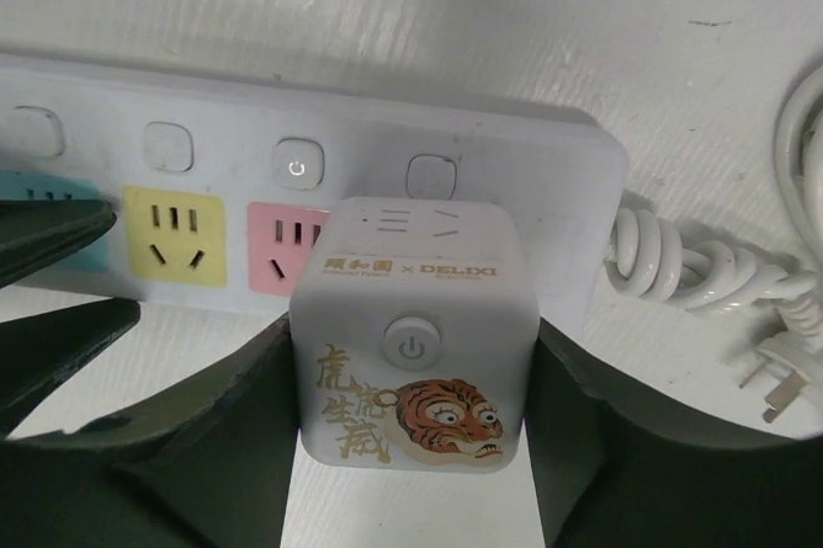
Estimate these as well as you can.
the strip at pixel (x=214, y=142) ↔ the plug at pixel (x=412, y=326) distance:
0.089 m
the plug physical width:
0.054 m
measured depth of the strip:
0.159 m
